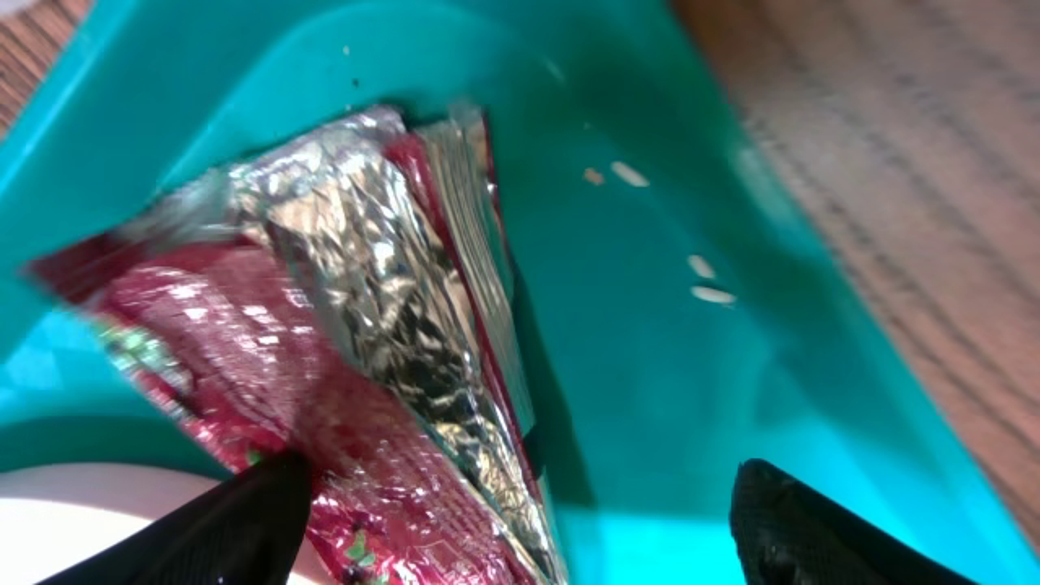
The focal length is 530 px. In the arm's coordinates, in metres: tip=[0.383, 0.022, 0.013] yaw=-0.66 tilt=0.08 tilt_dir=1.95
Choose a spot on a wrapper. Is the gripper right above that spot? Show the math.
Wrapper: pixel (322, 251)
Where the gripper would land: (516, 480)
Offset right in the picture ≈ -0.027 m
Offset up in the picture ≈ 0.045 m
Picture right, in the arm's axes = (cos(yaw), sin(yaw)) = (cos(-0.66), sin(-0.66)) = (0.790, -0.613)
Picture up, in the arm's axes = (-sin(yaw), cos(yaw)) = (0.613, 0.790)
Move = offset right * picture right + offset up * picture up = -0.027 * (0.790, -0.613) + 0.045 * (0.613, 0.790) = (0.006, 0.052) m
Goal = tip + move = (0.383, 0.022) + (0.006, 0.052) = (0.389, 0.074) m
Distance to move = sqrt(0.006^2 + 0.052^2) = 0.052 m
Lined up (within 0.02 m)? 0.052 >= 0.02, so no
